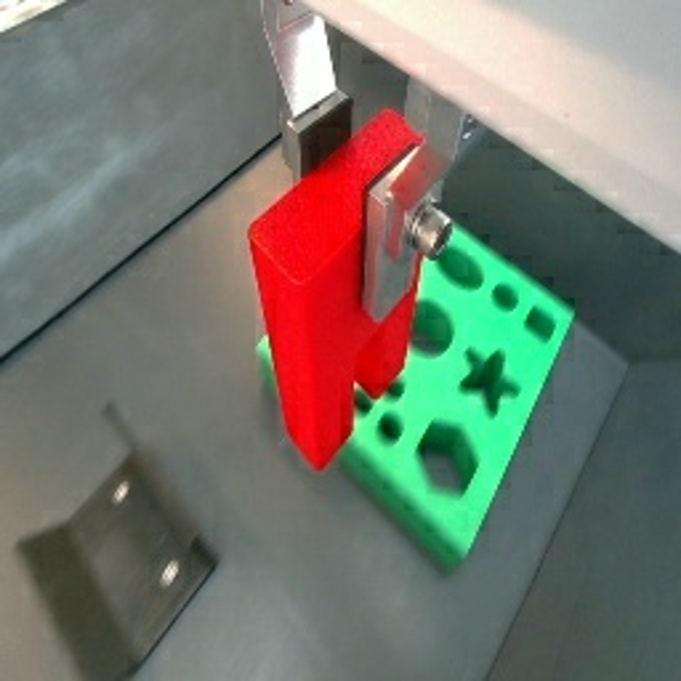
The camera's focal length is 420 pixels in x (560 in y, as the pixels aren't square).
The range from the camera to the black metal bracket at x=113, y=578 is 351 millimetres.
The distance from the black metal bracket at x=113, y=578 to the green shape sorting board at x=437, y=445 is 302 millimetres.
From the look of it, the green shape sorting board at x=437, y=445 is 397 millimetres from the camera.
